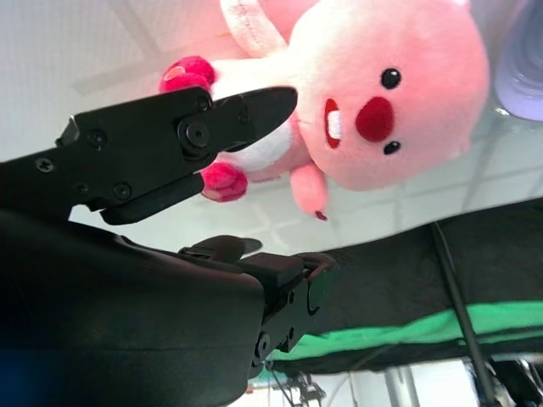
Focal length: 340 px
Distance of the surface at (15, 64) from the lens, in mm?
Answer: Approximately 219 mm.
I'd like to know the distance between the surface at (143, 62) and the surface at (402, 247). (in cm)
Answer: I'd say 65.0 cm.
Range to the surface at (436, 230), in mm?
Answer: It's 711 mm away.
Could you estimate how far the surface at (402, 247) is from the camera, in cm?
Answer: I'd say 72.8 cm.
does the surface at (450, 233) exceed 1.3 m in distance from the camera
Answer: nope
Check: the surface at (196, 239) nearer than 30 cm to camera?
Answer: nope
